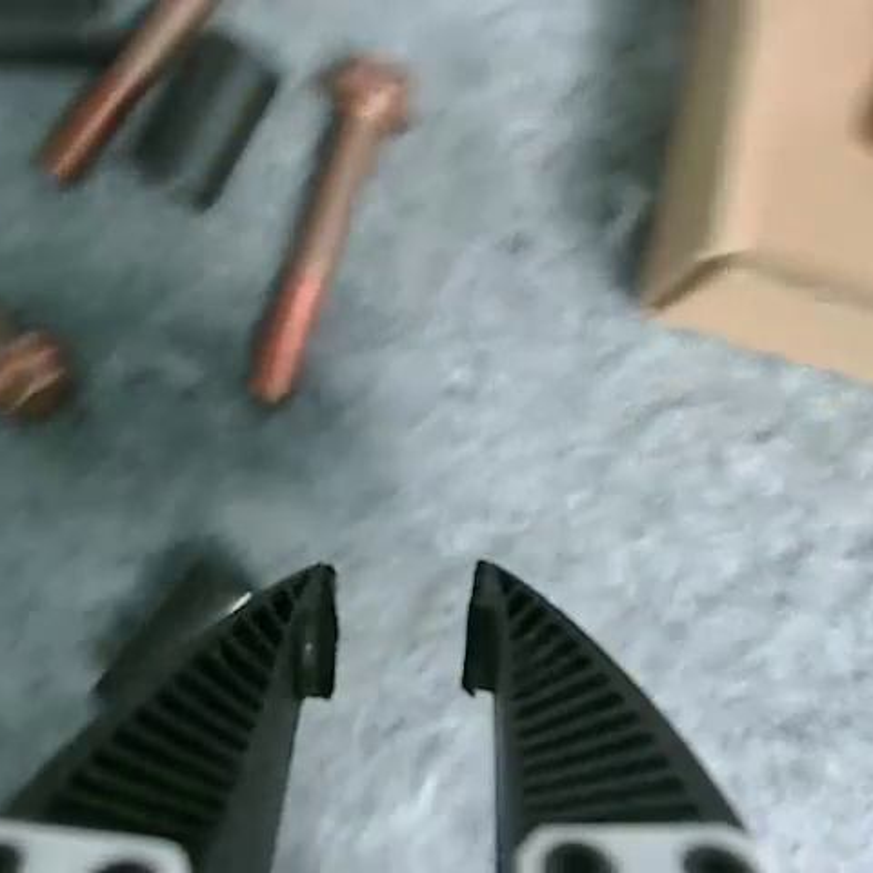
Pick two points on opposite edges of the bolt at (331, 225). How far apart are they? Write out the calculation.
Real span ≈ 7.1 cm
Opposite edges: (286, 396), (376, 59)
Span in pixels = √((376 − 286)² + (396 − 59)²) = 349 px
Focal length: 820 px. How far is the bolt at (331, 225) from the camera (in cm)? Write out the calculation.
Depth = focal length × real span / span in pixels = 820 × 7.1 / 349 = 16.7 cm
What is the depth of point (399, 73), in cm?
16.9
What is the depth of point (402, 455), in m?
0.173
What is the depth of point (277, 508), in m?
0.170
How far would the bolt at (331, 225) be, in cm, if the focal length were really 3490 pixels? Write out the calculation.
Depth = focal length × real span / span in pixels = 3490 × 7.1 / 349 = 71.0 cm
